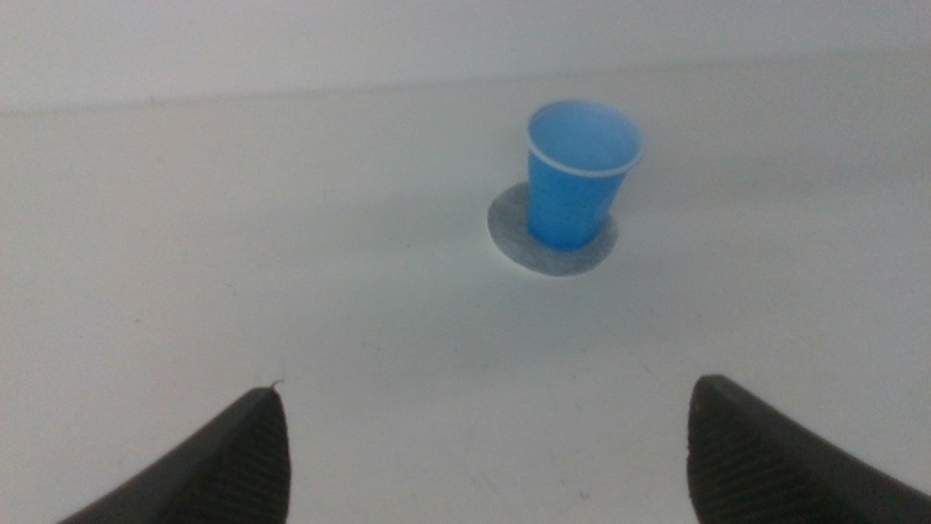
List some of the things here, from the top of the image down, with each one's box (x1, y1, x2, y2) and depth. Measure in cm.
- blue plastic cup: [528, 100, 643, 250]; 42.4 cm
- gray round coaster: [487, 183, 618, 277]; 46.4 cm

